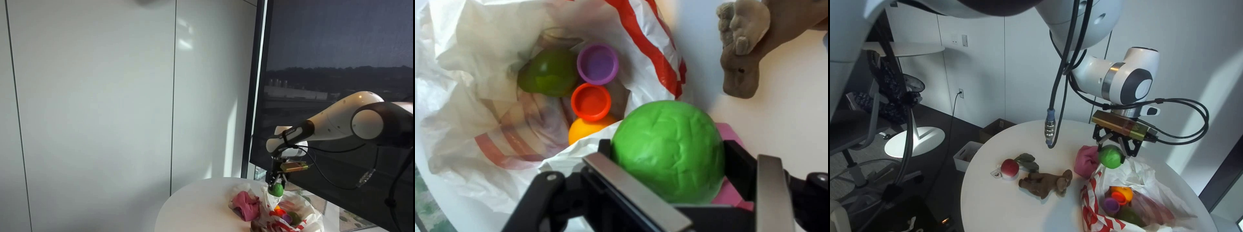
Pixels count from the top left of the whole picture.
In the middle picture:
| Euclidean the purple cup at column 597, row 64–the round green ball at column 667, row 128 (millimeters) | 185 |
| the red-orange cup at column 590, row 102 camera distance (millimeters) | 316 |
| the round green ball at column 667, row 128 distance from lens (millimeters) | 133 |
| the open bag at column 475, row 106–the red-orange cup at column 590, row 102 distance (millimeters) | 144 |
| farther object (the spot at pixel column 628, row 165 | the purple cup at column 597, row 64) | purple cup at column 597, row 64 |
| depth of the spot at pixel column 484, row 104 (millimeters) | 320 |
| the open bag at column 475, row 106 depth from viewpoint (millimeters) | 307 |
